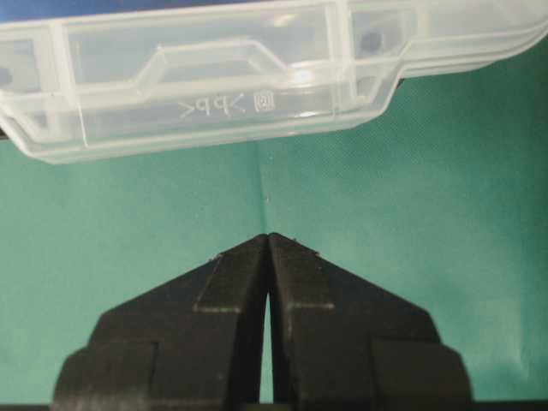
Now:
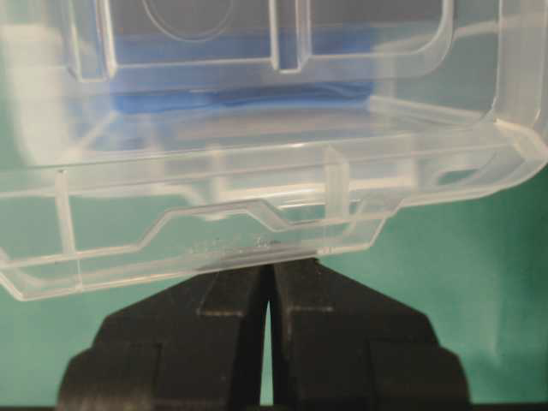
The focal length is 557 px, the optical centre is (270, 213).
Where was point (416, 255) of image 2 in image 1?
[392, 198]
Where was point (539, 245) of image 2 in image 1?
[543, 174]
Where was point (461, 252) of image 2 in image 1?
[447, 190]
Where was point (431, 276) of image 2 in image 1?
[412, 222]
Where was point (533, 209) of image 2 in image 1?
[533, 130]
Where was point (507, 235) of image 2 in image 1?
[503, 164]
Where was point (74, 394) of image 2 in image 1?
on the gripper
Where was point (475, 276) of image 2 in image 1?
[468, 218]
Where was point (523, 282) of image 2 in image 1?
[528, 223]
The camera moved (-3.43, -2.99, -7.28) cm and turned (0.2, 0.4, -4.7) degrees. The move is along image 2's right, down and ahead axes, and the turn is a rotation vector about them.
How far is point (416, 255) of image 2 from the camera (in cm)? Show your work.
Match in image 1: (392, 198)
Lens distortion: small
Corrected for the turn = (392, 198) rotated by (-0.2, -0.4, 4.7) degrees = (389, 210)
Shift in y = 210 - 255 = -45 px
Pixels from centre = 210 - 213 = -3 px
Depth = (focal length * move down - pixels from centre * move ahead) / shift = (557 * (-2.99) - (-3) * (-7.28)) / (-45) = (-1665.43 - 21.84) / (-45) = -1687.27 / (-45) = 37.5 cm
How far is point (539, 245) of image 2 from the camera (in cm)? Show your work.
Match in image 1: (543, 174)
Lens distortion: small
Corrected for the turn = (543, 174) rotated by (-0.2, -0.4, 4.7) degrees = (540, 198)
Shift in y = 198 - 245 = -47 px
Pixels from centre = 198 - 213 = -15 px
Depth = (focal length * move down - pixels from centre * move ahead) / shift = (557 * (-2.99) - (-15) * (-7.28)) / (-47) = (-1665.43 - 109.2) / (-47) = -1774.63 / (-47) = 37.8 cm
